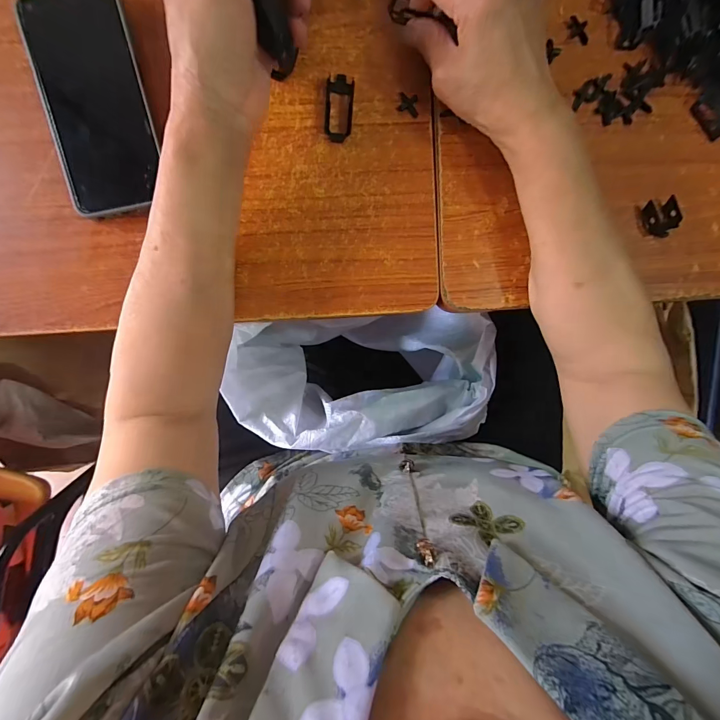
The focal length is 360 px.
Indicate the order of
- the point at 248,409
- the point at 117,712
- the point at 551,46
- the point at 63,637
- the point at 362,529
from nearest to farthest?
the point at 117,712 < the point at 63,637 < the point at 362,529 < the point at 551,46 < the point at 248,409

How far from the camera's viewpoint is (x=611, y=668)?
0.144 m

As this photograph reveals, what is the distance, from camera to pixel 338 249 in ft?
1.006

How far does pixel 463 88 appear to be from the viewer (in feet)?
0.842

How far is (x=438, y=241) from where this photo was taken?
1.016ft

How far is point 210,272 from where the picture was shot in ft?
0.836

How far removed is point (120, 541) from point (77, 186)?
270 millimetres

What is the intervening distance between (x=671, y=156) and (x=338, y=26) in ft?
1.031

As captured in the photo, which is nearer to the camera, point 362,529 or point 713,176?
point 362,529

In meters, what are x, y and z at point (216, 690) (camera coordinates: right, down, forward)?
(-0.058, 0.133, 0.143)

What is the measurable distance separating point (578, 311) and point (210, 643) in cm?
31.8

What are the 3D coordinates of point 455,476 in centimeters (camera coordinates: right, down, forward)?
(7.6, 9.2, 28.4)

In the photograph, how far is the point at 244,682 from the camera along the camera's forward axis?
0.152 m

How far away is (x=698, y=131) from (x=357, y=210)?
1.034ft

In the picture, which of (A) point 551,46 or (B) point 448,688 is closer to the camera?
(B) point 448,688

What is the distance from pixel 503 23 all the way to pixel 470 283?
0.559 ft

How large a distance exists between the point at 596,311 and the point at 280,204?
268mm

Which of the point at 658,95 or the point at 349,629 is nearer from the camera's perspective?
the point at 349,629

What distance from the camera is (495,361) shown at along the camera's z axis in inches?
16.01

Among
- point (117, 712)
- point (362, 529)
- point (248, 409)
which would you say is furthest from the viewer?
point (248, 409)

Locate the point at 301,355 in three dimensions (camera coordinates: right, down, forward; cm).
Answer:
(-8.7, -0.6, 53.5)

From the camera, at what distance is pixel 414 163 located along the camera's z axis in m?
0.304

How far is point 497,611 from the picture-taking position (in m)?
0.164
